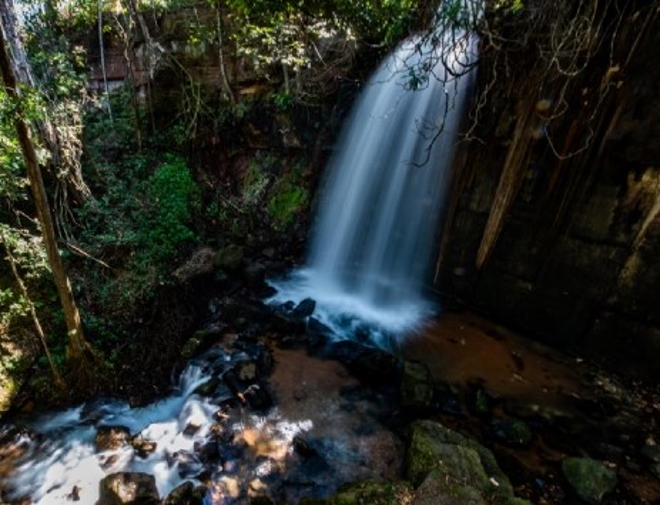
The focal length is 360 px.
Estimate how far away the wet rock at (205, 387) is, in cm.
472.3
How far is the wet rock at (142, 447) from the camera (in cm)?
404.7
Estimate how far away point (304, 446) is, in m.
3.90
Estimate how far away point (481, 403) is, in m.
4.59
